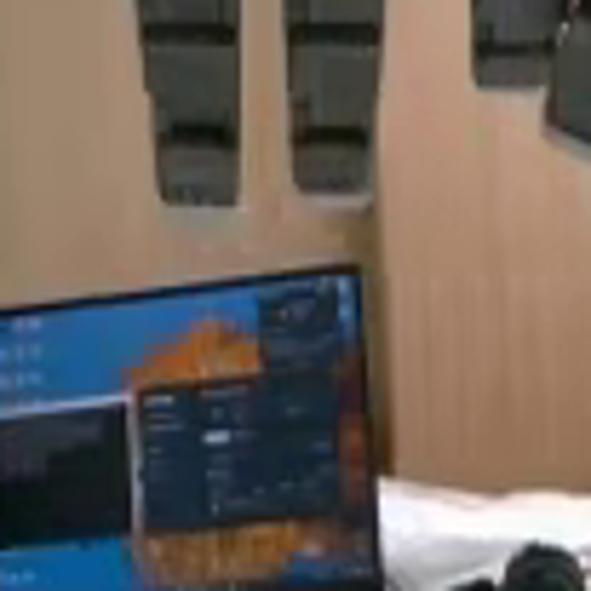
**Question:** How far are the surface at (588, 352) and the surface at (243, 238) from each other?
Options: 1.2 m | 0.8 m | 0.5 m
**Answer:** 1.2 m

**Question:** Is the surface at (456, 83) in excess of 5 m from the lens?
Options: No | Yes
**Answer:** No

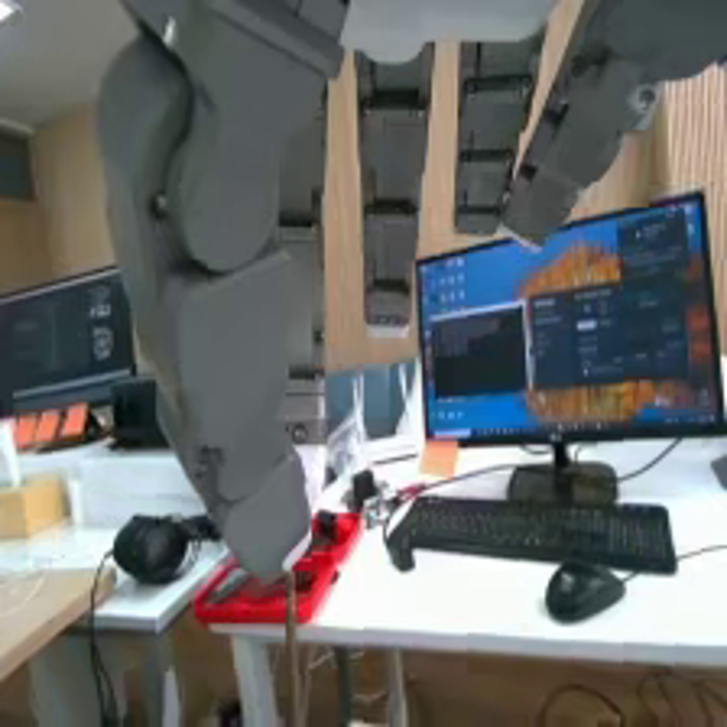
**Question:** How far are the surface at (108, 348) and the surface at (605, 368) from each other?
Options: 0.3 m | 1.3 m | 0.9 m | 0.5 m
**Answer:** 1.3 m

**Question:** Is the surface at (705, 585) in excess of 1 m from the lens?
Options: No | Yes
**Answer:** No

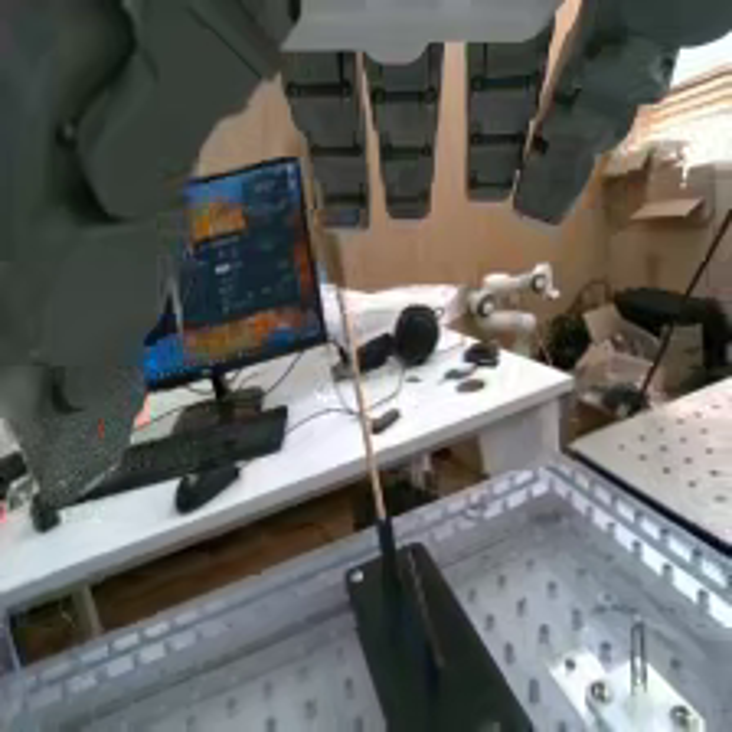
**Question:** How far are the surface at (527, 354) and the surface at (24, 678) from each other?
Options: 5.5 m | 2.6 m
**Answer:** 2.6 m

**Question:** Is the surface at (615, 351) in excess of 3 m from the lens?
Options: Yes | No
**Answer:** No

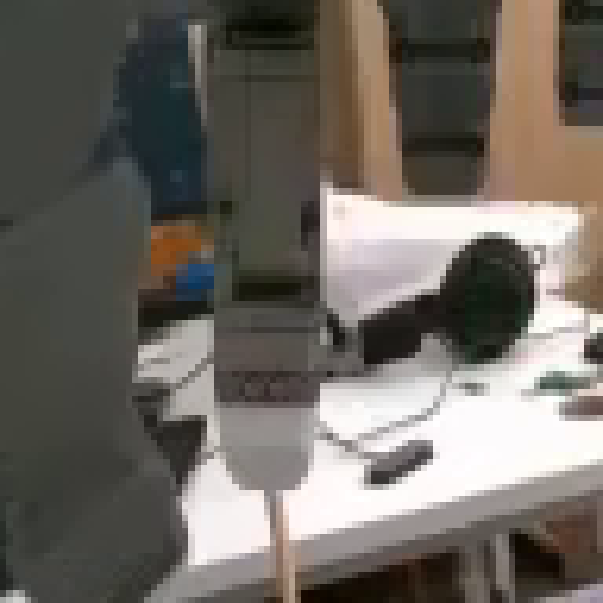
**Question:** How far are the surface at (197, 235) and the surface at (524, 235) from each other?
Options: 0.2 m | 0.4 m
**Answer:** 0.4 m

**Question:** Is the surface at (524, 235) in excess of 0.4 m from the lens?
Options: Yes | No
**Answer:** Yes

